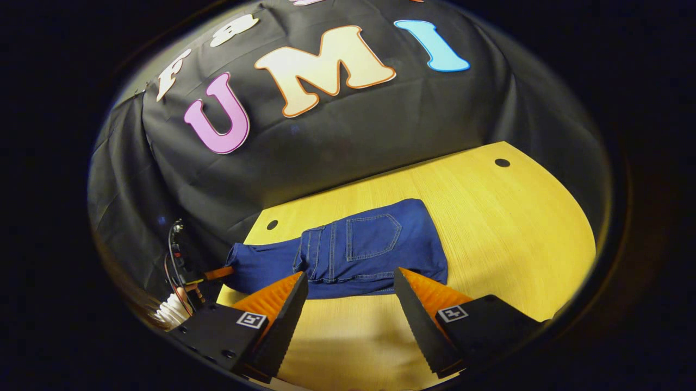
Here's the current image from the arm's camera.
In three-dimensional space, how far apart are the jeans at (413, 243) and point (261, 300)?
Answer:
29.4 cm
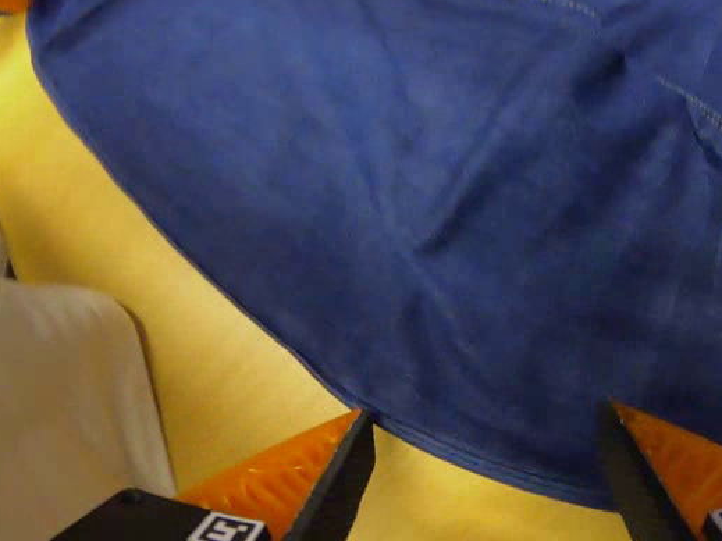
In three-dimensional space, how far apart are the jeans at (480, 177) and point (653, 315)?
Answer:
9.9 cm
